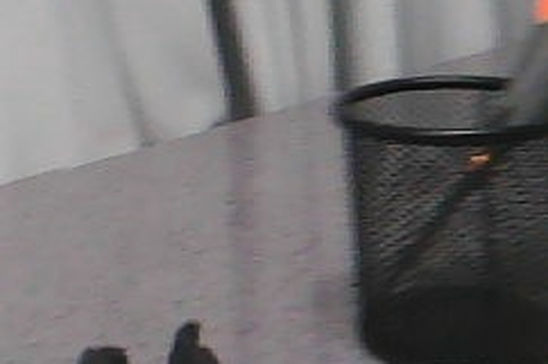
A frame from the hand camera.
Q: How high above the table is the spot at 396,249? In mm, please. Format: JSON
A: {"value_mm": 48}
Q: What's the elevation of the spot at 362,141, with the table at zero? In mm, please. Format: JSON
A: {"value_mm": 89}
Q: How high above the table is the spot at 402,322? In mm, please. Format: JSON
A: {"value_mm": 19}
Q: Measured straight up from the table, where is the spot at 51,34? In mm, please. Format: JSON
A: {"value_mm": 85}
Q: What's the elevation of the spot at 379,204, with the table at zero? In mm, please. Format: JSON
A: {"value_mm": 65}
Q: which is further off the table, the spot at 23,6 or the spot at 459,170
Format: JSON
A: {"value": "spot at 23,6"}
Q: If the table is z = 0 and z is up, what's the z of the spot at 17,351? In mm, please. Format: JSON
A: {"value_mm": 0}
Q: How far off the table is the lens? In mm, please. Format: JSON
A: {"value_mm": 212}
